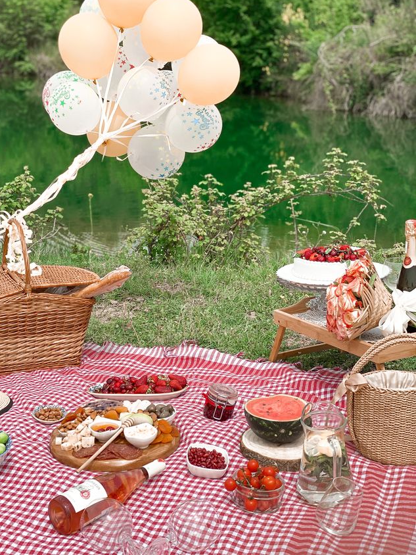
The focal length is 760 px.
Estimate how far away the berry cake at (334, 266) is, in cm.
400.4
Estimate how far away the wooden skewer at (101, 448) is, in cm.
322.1
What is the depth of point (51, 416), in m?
3.592
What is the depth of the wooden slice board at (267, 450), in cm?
323.6
